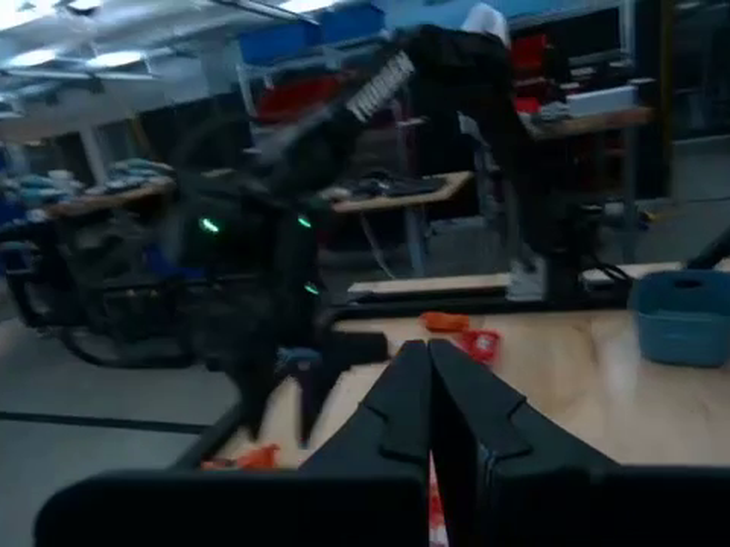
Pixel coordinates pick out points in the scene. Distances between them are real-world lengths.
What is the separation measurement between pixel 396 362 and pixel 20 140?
21.162 feet

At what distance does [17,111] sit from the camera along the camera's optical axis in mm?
5168

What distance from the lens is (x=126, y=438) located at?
88.90 inches

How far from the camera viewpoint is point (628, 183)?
2539mm

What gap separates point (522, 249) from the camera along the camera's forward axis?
86.9 cm

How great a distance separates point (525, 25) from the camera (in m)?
3.684

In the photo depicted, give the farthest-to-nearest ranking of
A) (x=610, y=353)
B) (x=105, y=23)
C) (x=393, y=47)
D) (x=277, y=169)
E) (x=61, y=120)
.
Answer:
(x=61, y=120), (x=105, y=23), (x=610, y=353), (x=393, y=47), (x=277, y=169)

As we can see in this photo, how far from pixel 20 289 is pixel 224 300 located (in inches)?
164.88

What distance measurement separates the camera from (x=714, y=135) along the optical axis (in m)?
4.861

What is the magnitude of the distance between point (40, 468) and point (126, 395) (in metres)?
0.571

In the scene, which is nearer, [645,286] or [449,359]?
[449,359]

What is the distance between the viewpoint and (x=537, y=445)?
61 millimetres

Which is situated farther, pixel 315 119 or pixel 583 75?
pixel 583 75

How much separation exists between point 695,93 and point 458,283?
533.0 cm

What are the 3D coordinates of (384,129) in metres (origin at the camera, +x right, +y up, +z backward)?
(0.130, 0.973, -3.341)

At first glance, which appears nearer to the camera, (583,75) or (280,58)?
(583,75)

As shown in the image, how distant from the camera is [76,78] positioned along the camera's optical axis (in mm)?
5017

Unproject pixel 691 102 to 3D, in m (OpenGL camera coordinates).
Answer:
(3.257, 1.707, -4.817)

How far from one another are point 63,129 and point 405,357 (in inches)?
243.23

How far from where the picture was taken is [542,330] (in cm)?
66.4

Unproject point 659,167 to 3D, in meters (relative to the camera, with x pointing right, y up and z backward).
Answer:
(2.256, 0.810, -3.709)

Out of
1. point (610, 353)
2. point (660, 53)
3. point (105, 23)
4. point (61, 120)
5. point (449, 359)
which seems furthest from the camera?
point (61, 120)

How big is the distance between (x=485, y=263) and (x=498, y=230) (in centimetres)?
59.6
